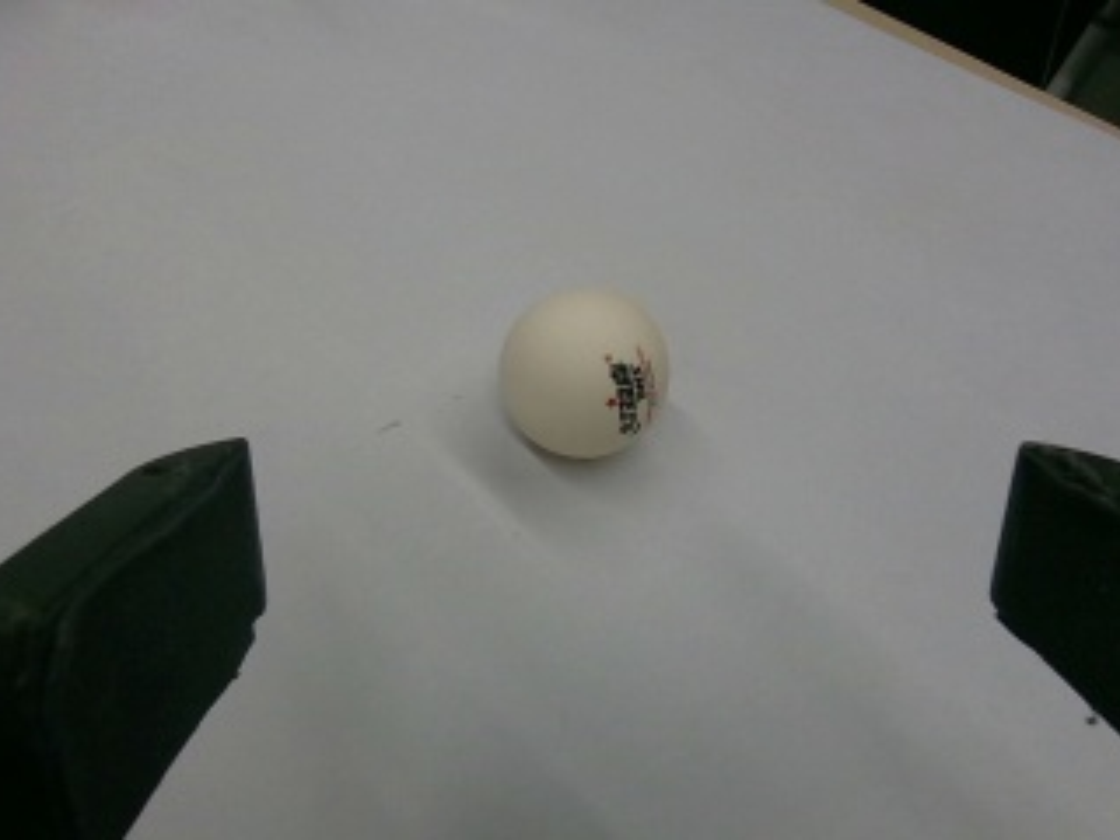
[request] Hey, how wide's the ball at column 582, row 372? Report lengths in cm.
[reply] Around 3.8 centimetres across.
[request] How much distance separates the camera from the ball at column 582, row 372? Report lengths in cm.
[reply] That's 16.2 centimetres.
